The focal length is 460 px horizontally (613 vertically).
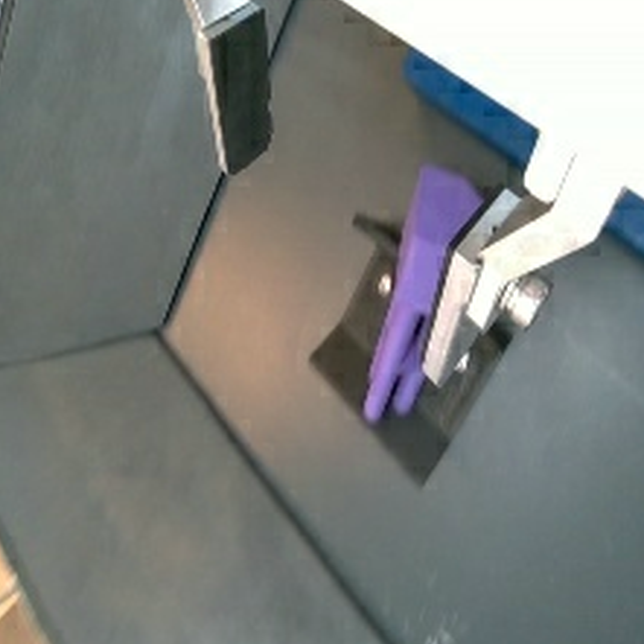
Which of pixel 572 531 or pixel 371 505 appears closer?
pixel 572 531

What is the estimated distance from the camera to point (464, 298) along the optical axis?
119 mm

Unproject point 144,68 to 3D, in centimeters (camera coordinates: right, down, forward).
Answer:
(-16.1, -17.3, 40.8)

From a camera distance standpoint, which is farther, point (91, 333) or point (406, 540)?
point (91, 333)

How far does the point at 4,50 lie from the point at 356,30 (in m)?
0.303

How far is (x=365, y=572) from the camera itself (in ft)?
1.348

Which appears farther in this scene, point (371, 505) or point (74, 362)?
point (74, 362)

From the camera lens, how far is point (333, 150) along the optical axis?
405 mm

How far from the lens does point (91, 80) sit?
40.4cm

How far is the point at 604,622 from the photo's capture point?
12.88 inches

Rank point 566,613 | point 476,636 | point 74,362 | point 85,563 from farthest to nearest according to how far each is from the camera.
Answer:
point 74,362 > point 85,563 > point 476,636 > point 566,613

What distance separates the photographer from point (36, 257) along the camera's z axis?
452 millimetres

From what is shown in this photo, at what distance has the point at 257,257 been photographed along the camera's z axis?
17.60 inches

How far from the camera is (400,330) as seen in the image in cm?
29.4

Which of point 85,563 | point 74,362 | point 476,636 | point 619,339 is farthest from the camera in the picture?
point 74,362

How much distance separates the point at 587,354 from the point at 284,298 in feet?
0.830

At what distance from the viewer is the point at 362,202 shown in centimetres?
39.5

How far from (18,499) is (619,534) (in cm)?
51.6

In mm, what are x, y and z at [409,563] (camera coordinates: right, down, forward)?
(75, 157, 392)

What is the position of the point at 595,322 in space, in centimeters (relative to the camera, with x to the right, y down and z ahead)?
(19.2, 0.0, 32.1)

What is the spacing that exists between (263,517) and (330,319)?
158mm

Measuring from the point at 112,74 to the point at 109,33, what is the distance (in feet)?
0.083

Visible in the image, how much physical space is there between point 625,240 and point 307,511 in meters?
0.307
